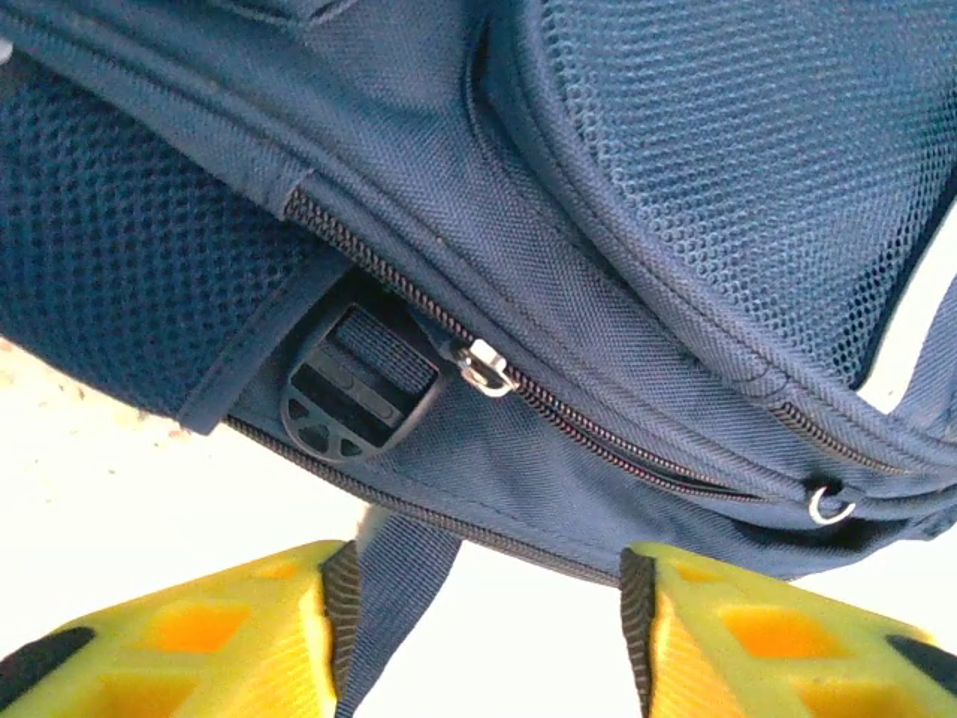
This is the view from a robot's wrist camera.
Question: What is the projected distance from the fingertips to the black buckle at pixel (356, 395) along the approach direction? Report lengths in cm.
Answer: 4.0

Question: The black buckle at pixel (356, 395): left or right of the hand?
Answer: left

